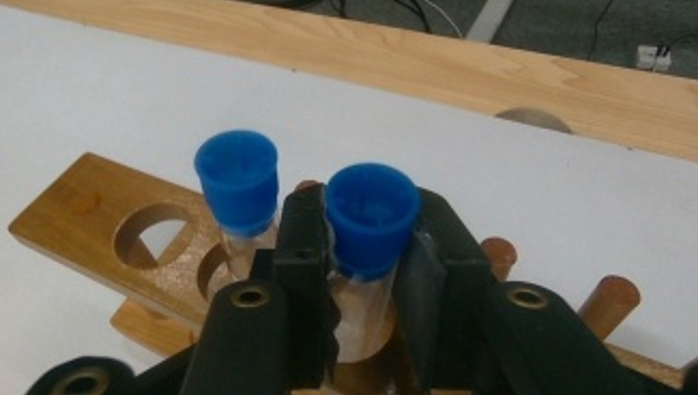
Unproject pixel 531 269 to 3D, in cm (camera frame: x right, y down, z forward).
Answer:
(8.0, 3.2, 21.2)

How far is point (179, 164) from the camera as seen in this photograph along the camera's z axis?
0.864 feet

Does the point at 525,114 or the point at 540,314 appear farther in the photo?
the point at 525,114

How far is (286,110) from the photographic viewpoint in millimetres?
287

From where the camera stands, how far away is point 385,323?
91mm

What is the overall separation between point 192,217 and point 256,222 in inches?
2.10

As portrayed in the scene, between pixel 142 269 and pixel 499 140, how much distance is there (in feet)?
0.665

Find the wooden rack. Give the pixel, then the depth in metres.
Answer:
[104, 215], 0.132 metres

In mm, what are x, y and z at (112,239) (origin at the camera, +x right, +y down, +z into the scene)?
(-67, 12, 127)

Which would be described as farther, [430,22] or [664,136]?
[430,22]

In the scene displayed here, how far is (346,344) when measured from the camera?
8.9 cm

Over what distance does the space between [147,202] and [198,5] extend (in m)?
0.339

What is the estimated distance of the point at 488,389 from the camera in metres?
0.072

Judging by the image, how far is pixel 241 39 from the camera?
375 millimetres

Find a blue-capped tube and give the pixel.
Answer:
(370, 226)

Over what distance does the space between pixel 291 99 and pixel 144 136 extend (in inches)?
3.68

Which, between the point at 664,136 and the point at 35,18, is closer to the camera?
the point at 664,136

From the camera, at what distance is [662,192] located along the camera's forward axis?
235mm

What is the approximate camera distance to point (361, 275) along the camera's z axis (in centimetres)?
7.7
